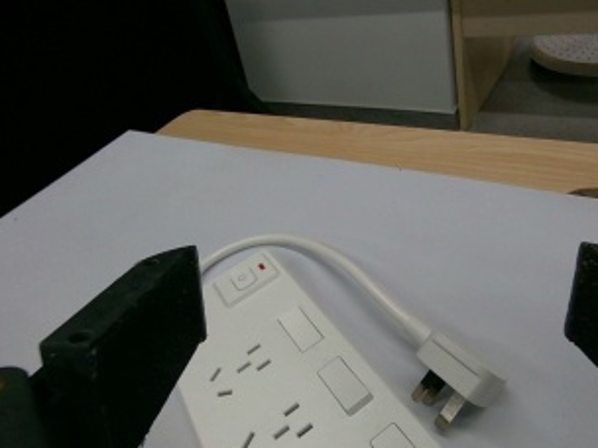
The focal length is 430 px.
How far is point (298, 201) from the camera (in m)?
0.364
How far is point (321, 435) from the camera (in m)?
0.188
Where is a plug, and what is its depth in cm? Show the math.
Position in the image: (459, 370)
Edges: (417, 354), (472, 404)
Apparent size = √((472 − 417)² + (404 − 354)²) = 74 px
Physical size ≈ 3.2 cm
Depth = focal length × physical size ÷ apparent size = 430 × 3.2 ÷ 74 = 18.6 cm
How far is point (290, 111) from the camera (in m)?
1.761
